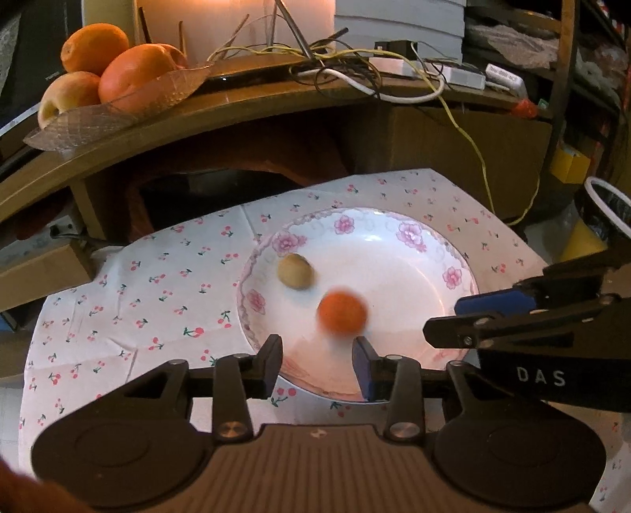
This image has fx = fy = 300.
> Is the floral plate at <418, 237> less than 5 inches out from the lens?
No.
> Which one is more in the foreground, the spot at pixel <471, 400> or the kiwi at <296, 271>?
The spot at pixel <471, 400>.
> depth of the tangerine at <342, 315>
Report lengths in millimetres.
About 198 millimetres.
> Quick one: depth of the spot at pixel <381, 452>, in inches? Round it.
About 2 inches.
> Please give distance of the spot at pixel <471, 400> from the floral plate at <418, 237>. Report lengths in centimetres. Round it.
About 21 centimetres.
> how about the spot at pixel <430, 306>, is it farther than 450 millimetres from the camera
No.
